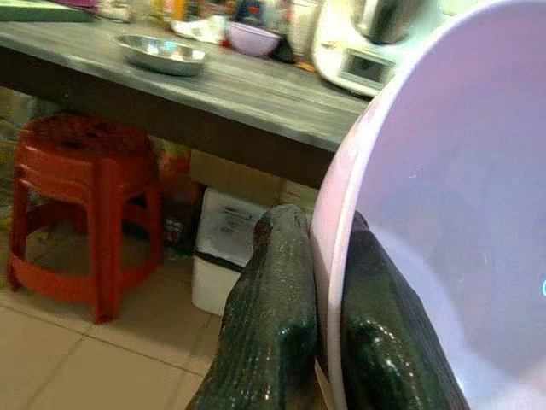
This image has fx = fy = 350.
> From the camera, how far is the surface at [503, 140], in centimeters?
approx. 12.1 cm
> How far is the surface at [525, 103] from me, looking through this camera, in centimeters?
approx. 11.2 cm
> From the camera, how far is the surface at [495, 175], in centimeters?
approx. 12.8 cm
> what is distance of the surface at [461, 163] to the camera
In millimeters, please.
approx. 125 mm
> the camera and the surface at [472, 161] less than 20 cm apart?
yes
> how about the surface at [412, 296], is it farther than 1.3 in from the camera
yes
